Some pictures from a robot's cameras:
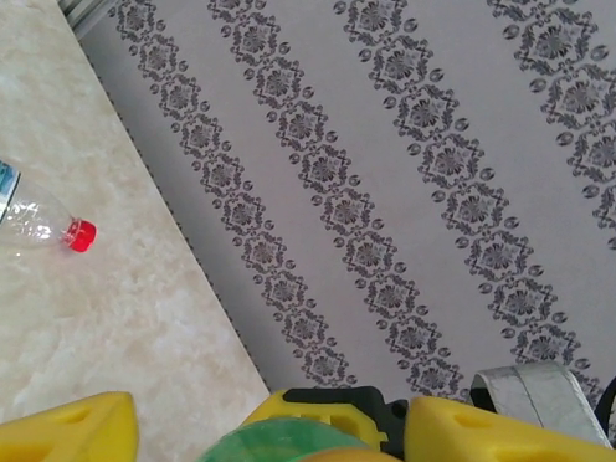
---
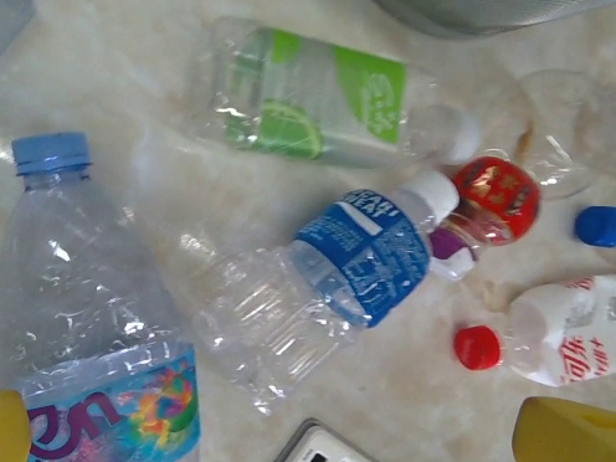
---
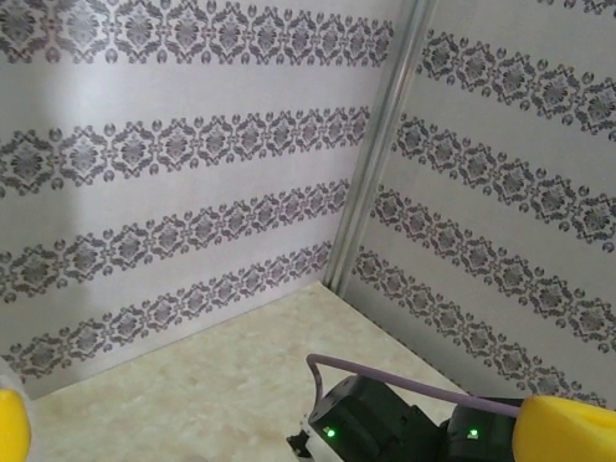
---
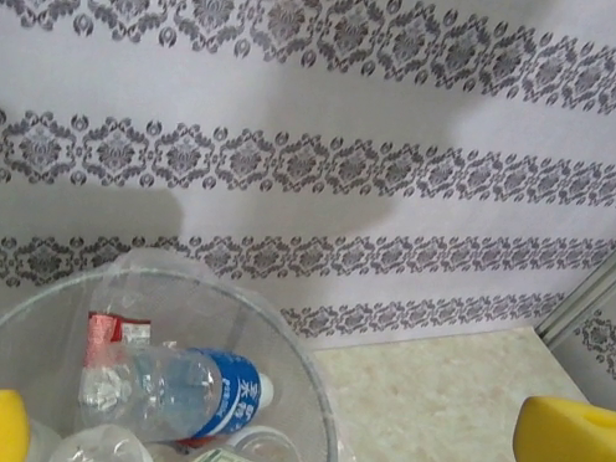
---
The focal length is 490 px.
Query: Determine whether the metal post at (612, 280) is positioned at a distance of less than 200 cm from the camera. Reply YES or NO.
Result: YES
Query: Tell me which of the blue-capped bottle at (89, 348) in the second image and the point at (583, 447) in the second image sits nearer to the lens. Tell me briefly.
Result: Looks like the point at (583, 447) in the second image.
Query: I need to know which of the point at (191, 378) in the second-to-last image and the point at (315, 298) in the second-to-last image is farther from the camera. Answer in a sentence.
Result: My answer is the point at (315, 298) in the second-to-last image.
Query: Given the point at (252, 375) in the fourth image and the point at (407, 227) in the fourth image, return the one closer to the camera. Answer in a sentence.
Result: The point at (252, 375) in the fourth image sits closer.
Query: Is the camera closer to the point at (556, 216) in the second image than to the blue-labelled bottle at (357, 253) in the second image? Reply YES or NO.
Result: NO
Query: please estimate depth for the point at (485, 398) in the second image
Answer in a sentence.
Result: I'd say 37.4 cm.
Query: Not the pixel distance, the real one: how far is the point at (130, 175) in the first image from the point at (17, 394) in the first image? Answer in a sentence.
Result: They're about 30.5 cm apart.
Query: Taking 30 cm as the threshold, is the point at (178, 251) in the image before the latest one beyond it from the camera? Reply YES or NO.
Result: YES
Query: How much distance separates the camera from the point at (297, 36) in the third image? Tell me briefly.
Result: About 65.5 cm.
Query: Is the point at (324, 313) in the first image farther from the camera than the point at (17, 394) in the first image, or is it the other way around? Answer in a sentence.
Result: The point at (324, 313) in the first image is farther.
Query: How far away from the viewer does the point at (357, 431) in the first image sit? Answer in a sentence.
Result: It's about 17.9 cm away.
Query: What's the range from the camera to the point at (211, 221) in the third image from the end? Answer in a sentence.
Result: It's 26.9 cm away.
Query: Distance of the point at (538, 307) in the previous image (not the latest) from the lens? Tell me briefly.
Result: Looks like 76.5 cm.
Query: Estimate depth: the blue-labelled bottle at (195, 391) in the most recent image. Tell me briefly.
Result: 33.0 cm from the camera.
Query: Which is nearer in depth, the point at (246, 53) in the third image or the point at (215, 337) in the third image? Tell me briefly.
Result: The point at (246, 53) in the third image, I think.
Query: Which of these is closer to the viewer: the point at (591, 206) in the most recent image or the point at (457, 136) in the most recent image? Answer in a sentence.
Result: I'd say the point at (457, 136) in the most recent image.
